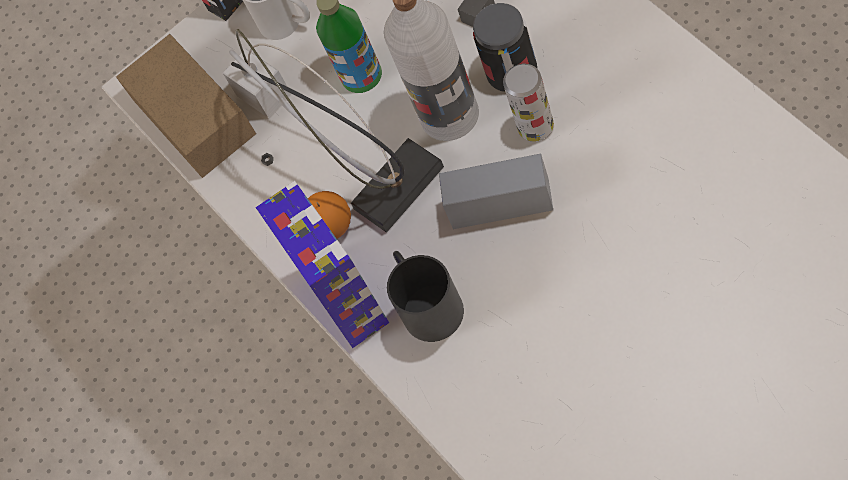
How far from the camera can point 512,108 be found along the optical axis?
7.003 ft

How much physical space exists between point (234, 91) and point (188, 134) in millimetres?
123

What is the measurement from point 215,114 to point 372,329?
0.409 meters

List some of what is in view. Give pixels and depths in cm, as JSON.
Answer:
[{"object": "can", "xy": [528, 102], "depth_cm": 210.1}, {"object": "box", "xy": [323, 263], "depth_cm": 194.1}]

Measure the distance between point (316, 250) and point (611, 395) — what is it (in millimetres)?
433

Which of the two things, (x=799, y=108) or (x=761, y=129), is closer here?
(x=761, y=129)

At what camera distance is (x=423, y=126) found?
223.0cm

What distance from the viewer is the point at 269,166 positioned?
2279 mm

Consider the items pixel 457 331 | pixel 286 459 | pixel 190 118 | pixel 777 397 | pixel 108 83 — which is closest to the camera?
pixel 777 397

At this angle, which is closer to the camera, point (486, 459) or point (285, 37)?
point (486, 459)

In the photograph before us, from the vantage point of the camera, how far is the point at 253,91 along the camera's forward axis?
7.400 feet

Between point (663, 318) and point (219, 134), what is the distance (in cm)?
70.0

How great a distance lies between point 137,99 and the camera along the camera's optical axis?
2291 millimetres

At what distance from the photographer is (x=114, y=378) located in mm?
3142

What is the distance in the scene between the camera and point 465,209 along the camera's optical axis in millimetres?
2120

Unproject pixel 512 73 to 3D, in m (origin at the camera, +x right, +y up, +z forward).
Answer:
(0.121, 0.228, 2.102)

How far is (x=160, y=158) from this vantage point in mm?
3349

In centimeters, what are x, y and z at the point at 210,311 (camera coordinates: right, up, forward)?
(-43.9, -14.7, 316.2)
